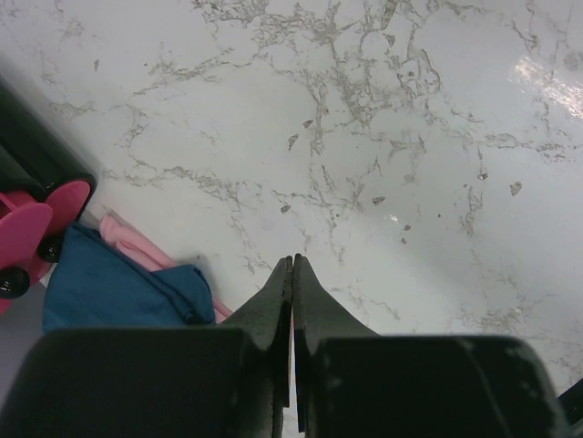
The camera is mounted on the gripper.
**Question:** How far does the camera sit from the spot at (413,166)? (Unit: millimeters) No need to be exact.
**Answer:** 291mm

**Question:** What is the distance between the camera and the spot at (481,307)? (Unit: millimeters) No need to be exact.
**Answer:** 297mm

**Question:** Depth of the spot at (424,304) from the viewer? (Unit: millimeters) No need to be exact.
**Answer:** 312mm

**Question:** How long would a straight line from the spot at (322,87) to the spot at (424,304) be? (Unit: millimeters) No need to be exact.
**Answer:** 207mm

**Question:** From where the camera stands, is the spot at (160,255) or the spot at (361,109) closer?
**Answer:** the spot at (361,109)

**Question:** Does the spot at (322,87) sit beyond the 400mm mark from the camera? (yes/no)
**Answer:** no

